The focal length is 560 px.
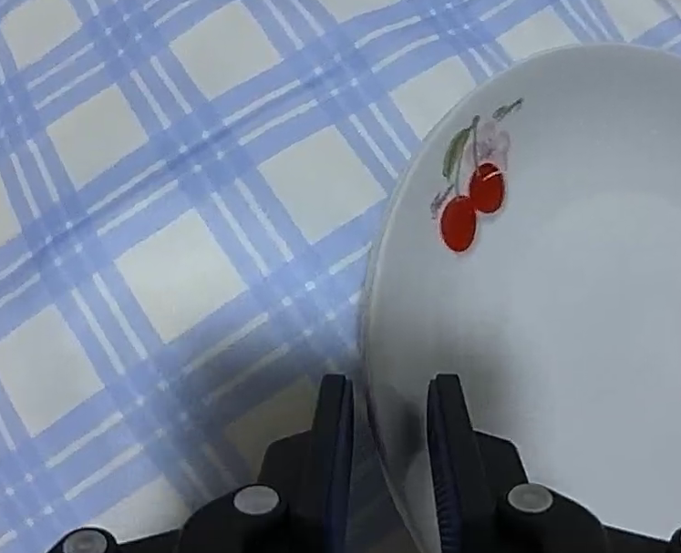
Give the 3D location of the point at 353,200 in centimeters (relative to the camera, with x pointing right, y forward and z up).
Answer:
(0.4, 16.6, 2.2)

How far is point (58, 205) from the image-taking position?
0.517 ft

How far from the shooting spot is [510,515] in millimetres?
74

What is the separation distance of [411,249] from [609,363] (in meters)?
0.074

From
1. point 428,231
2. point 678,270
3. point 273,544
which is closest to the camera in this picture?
point 273,544

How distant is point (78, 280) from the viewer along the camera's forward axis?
0.501 ft

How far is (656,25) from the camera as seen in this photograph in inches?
7.30

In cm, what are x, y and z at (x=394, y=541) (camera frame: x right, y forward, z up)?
(1.4, 14.2, -7.3)

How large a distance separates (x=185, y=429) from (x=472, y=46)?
154mm

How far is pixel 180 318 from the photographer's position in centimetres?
15.4

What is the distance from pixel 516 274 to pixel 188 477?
0.107 metres

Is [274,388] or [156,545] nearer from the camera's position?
[156,545]

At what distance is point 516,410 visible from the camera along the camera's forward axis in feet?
0.475

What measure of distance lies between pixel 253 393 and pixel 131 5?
0.140 m

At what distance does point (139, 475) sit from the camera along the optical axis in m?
0.142

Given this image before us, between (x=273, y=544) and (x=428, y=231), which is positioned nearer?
(x=273, y=544)

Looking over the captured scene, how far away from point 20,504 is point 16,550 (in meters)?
0.015

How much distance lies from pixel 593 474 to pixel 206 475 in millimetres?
109

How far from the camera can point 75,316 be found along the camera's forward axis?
0.150 metres

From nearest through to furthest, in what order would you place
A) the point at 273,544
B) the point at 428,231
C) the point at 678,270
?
the point at 273,544 < the point at 428,231 < the point at 678,270

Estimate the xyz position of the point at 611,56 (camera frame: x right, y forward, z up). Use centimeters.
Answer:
(8.3, 14.9, 6.8)

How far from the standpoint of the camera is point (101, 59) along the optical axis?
6.72 inches
